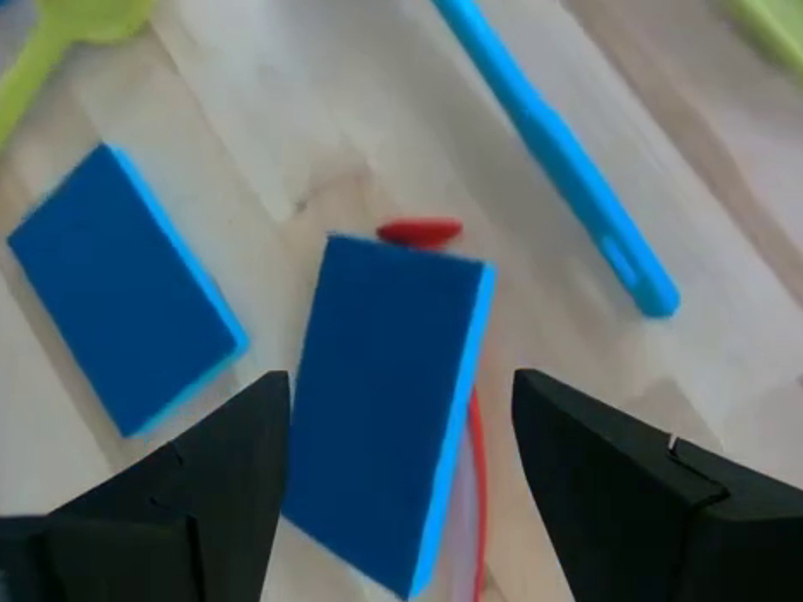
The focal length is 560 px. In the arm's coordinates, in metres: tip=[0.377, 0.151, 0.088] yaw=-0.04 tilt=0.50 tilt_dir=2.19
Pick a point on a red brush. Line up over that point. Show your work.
Red brush: at (419, 230)
Going straight down, the gripper lands at: (459, 376)
Offset right in the image ≈ -0.017 m
Offset up in the image ≈ 0.047 m
Image right, in the arm's axes = (cos(yaw), sin(yaw)) = (cos(-0.04), sin(-0.04)) = (0.999, -0.040)
Image up, in the arm's axes = (-sin(yaw), cos(yaw)) = (0.040, 0.999)
Move = offset right * image right + offset up * image up = -0.017 * (0.999, -0.040) + 0.047 * (0.040, 0.999) = (-0.015, 0.048) m
Goal = tip + move = (0.377, 0.151) + (-0.015, 0.048) = (0.362, 0.199) m
Distance to move = sqrt((-0.015)^2 + 0.048^2) = 0.050 m
Lined up already (within 0.02 m)? 0.050 >= 0.02, so no
